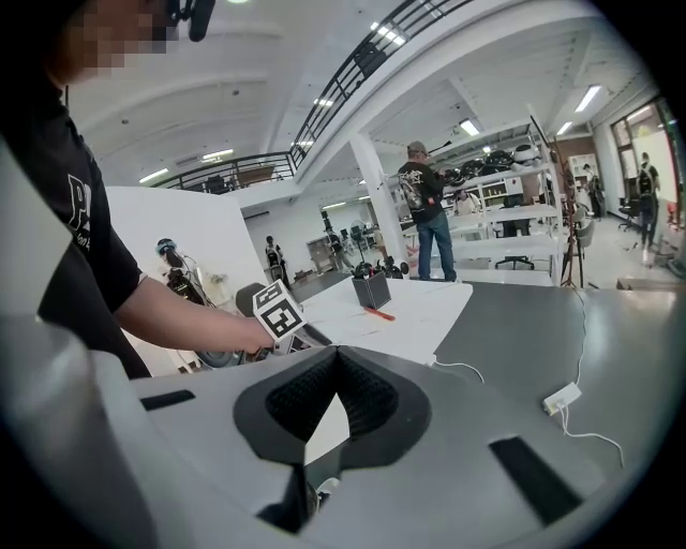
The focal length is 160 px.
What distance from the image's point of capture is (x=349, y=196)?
533.0cm

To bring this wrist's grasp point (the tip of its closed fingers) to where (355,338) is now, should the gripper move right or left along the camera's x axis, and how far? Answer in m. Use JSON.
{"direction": "right", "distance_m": 0.050}

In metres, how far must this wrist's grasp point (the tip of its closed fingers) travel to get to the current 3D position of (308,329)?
0.261

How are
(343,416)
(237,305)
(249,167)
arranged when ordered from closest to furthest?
(343,416) < (237,305) < (249,167)

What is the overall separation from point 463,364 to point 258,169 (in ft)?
17.081

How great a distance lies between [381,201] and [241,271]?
2253mm

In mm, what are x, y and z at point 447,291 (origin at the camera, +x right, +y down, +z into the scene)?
(361, 71, 484)

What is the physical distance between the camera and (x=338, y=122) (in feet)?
6.587

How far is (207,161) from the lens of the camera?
452.4 centimetres

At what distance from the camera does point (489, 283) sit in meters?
1.516

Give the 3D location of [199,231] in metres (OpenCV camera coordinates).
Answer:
(-1.915, -0.533, 1.775)

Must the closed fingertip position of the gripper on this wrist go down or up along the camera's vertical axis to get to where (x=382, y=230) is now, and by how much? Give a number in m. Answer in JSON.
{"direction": "up", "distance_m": 0.676}

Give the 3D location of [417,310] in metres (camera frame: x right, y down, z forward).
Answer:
(0.235, 0.123, 0.456)

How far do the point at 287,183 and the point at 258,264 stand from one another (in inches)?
105.99

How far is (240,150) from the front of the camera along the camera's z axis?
5.322m

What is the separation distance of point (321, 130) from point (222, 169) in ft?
9.010

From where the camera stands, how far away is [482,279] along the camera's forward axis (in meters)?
1.697

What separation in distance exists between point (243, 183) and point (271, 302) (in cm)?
464.0

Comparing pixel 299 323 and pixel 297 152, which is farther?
pixel 297 152

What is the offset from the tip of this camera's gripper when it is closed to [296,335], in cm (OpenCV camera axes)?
(-7.5, 6.8, 17.8)

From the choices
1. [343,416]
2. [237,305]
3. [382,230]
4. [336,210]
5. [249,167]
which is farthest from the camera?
[336,210]

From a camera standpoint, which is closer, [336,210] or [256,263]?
[256,263]

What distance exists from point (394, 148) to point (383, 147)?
1.453 ft

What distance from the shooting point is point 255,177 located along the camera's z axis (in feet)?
12.186

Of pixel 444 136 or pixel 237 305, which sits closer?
pixel 237 305

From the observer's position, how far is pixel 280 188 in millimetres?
3748

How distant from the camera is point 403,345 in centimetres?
34.8
